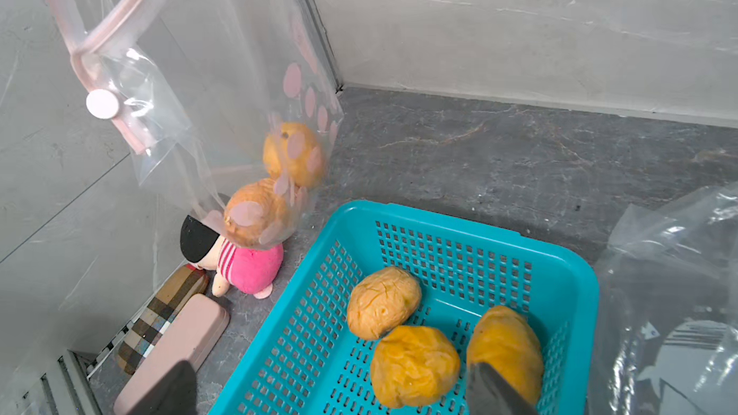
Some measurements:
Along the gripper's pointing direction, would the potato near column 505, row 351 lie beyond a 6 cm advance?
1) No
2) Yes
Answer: 2
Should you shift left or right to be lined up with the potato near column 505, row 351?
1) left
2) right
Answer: 2
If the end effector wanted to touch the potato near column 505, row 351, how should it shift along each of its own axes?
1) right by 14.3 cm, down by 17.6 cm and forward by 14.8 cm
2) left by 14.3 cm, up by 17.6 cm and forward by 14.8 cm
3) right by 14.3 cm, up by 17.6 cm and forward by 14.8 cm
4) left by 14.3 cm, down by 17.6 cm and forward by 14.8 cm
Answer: 1
